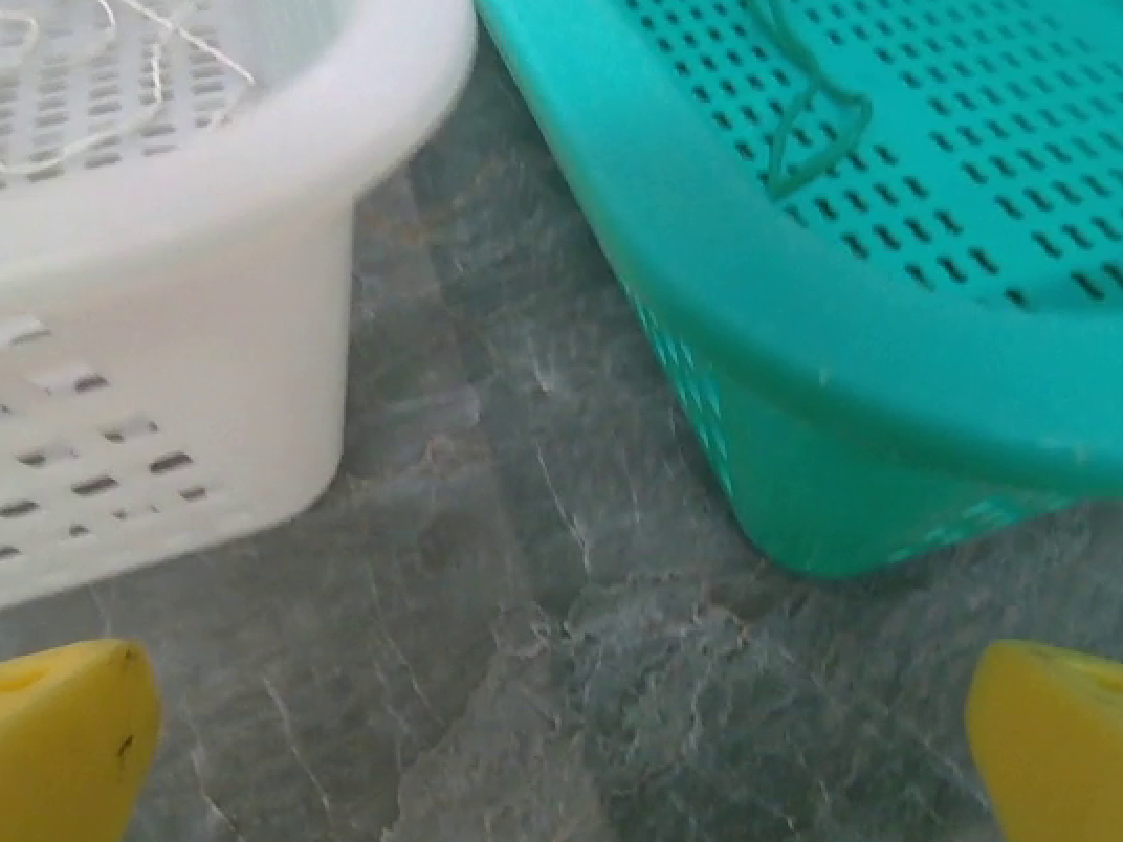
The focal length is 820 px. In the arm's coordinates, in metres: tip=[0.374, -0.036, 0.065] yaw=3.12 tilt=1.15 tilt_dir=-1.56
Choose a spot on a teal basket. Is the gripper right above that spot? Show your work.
Teal basket: pixel (931, 346)
Where the gripper would land: (583, 790)
Gap right in the picture ≈ 0.027 m
Gap up in the picture ≈ 0.003 m
Picture right, in the arm's axes = (cos(yaw), sin(yaw)) = (cos(3.12), sin(3.12)) = (-1.000, 0.022)
Picture up, in the arm's axes = (-sin(yaw), cos(yaw)) = (-0.022, -1.000)
Move = gap right × picture right + gap up × picture up = 0.027 × (-1.000, 0.022) + 0.003 × (-0.022, -1.000) = (-0.027, -0.002) m
New position = tip + move = (0.374, -0.036) + (-0.027, -0.002) = (0.347, -0.038) m
Distance to move = √((-0.027)² + (-0.002)²) = 0.027 m
Lined up (within 0.02 m)? 0.027 ≥ 0.02, so no
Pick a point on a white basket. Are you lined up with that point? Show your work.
White basket: pixel (116, 336)
Where the gripper would land: (583, 790)
Gap right in the picture ≈ -0.046 m
Gap up in the picture ≈ 0.025 m
Picture right, in the arm's axes = (cos(yaw), sin(yaw)) = (cos(3.12), sin(3.12)) = (-1.000, 0.022)
Picture up, in the arm's axes = (-sin(yaw), cos(yaw)) = (-0.022, -1.000)
Move = gap right × picture right + gap up × picture up = -0.046 × (-1.000, 0.022) + 0.025 × (-0.022, -1.000) = (0.045, -0.026) m
New position = tip + move = (0.374, -0.036) + (0.045, -0.026) = (0.419, -0.062) m
Distance to move = √(0.045² + (-0.026)²) = 0.052 m
Lined up (within 0.02 m)? 0.052 ≥ 0.02, so no
